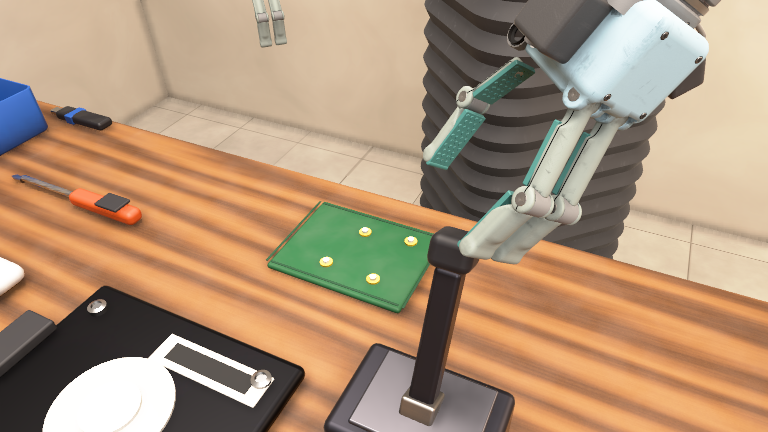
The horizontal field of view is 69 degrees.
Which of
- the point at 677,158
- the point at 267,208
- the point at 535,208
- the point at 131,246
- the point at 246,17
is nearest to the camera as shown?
the point at 535,208

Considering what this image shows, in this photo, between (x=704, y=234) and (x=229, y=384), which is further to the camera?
(x=704, y=234)

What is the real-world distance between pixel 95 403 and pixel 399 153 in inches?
71.23

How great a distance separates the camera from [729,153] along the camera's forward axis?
66.24 inches

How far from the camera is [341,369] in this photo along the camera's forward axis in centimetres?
57.1

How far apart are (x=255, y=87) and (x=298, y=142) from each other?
1.036 ft

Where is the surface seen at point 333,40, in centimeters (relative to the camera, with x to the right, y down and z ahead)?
(-18.8, -65.2, 207.0)

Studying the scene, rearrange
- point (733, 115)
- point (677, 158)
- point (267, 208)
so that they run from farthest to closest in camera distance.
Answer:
point (677, 158)
point (733, 115)
point (267, 208)

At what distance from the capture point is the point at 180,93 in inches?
103.19

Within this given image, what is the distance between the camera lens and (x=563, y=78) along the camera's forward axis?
29.1 cm

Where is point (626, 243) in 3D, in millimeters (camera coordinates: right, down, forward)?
(786, 89, 1806)

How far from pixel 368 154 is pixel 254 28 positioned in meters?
0.668

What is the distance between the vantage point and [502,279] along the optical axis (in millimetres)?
664

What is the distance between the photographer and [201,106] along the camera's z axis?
8.500 feet

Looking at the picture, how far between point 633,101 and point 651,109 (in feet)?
0.056

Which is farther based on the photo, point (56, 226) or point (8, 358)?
point (56, 226)

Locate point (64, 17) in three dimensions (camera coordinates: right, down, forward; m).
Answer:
(-1.205, -0.749, 2.101)

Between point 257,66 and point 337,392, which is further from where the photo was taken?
point 257,66

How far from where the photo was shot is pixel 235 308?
0.638 meters

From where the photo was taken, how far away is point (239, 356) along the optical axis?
565 millimetres

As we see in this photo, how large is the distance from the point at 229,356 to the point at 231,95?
209.6cm

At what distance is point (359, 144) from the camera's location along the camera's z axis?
2.305 m

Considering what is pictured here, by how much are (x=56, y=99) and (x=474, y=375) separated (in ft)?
7.168
